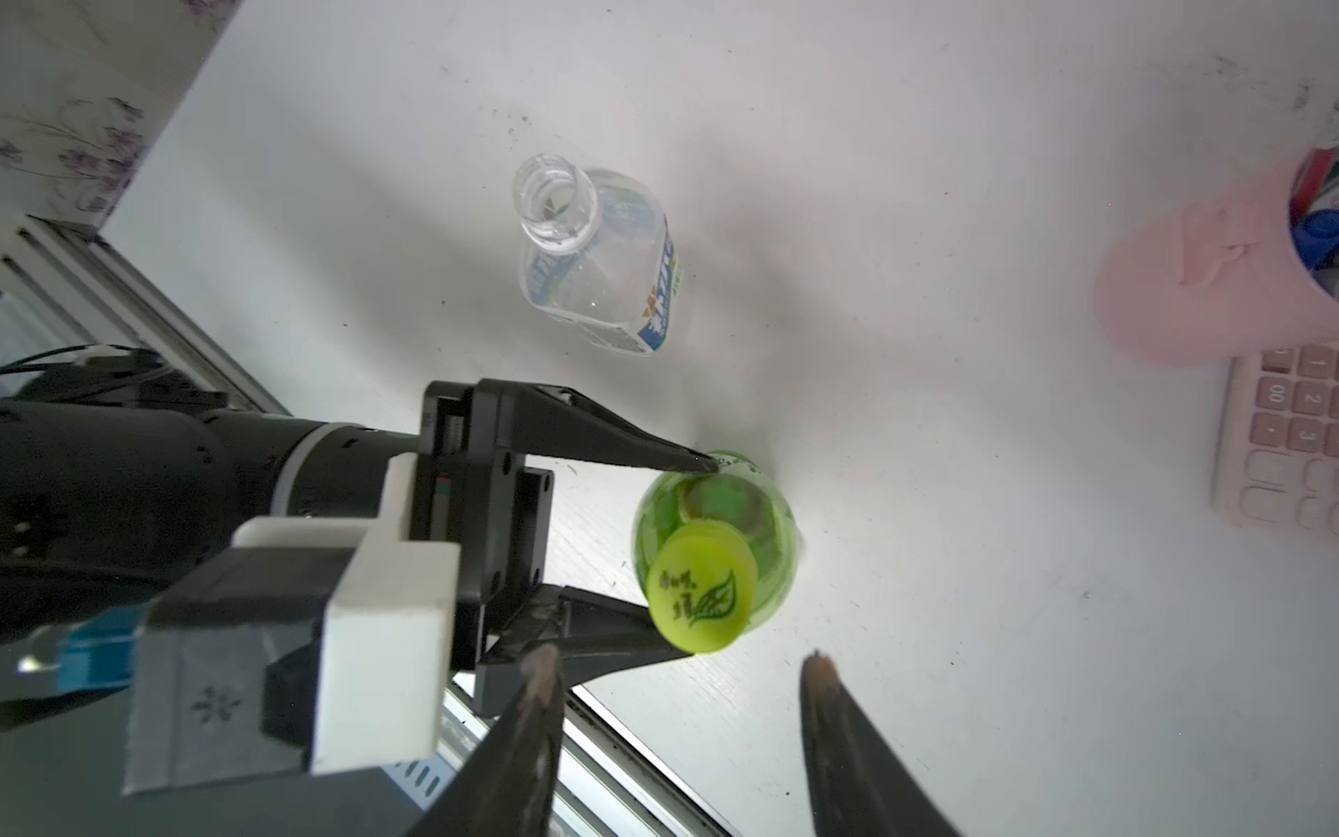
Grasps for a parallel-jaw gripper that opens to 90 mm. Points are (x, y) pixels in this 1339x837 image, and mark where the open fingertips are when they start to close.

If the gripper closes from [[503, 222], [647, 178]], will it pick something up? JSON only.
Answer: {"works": true}

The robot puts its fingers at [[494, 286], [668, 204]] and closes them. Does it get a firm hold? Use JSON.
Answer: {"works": true}

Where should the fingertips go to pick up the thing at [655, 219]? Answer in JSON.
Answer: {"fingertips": [[555, 329], [596, 129]]}

